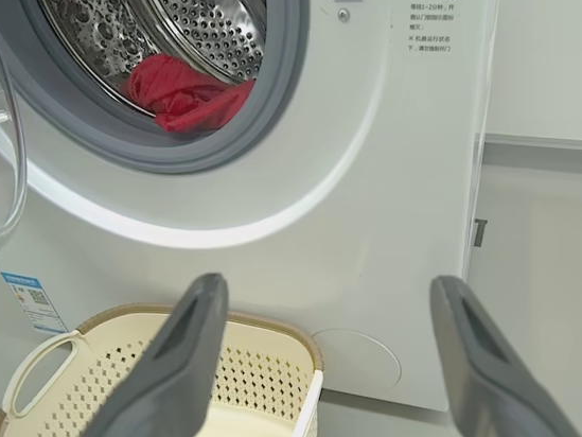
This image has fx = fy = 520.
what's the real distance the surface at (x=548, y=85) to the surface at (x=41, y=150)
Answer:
81.4 centimeters
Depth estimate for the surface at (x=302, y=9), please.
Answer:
40.0 centimeters
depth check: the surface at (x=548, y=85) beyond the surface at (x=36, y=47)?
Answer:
yes
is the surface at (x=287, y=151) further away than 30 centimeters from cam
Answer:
yes
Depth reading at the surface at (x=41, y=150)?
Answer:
55.1 centimeters
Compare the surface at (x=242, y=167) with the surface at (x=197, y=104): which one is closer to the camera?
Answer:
the surface at (x=242, y=167)
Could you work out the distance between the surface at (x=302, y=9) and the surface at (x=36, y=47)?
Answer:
30.5 centimeters
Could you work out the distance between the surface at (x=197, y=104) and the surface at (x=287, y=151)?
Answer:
16.3 centimeters
